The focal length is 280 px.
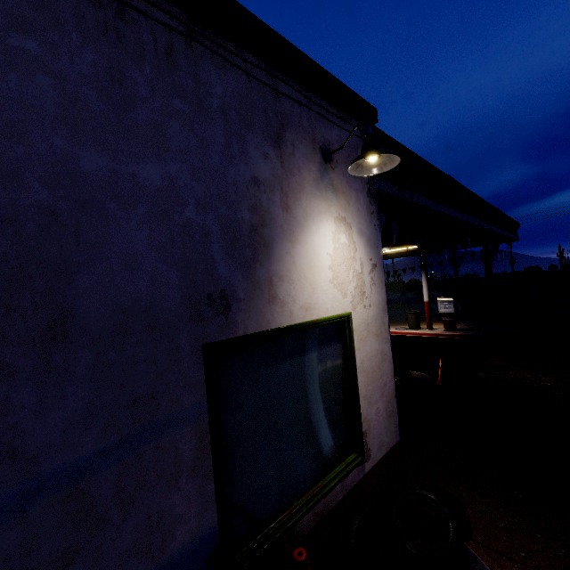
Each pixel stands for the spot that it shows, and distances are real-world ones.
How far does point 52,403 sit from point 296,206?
215 centimetres

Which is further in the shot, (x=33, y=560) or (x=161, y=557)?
(x=161, y=557)

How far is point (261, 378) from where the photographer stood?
225cm

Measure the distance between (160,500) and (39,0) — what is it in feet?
8.75

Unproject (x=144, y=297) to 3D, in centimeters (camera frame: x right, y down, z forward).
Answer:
(-80, 7, 163)

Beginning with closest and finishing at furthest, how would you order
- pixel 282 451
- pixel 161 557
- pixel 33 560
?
pixel 33 560 < pixel 161 557 < pixel 282 451

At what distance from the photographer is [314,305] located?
8.79 feet

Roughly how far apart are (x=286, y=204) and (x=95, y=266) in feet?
5.10

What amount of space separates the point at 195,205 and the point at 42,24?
1.08 metres

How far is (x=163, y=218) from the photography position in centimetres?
174

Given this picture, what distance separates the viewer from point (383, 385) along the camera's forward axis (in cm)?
347

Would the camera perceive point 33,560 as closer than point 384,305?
Yes

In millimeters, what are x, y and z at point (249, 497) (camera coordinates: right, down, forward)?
(-258, 1560, 2094)

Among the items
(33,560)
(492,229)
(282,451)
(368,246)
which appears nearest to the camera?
(33,560)

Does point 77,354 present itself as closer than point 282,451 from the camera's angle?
Yes

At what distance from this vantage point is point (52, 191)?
138 cm

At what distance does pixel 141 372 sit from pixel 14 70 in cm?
157

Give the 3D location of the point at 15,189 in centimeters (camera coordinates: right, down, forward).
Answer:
(-121, -43, 129)

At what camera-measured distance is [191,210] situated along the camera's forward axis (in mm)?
1872

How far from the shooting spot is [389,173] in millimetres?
4066

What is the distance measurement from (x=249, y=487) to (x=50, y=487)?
1.28 m

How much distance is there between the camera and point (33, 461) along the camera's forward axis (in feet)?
4.14

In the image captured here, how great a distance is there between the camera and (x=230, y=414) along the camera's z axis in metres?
2.03
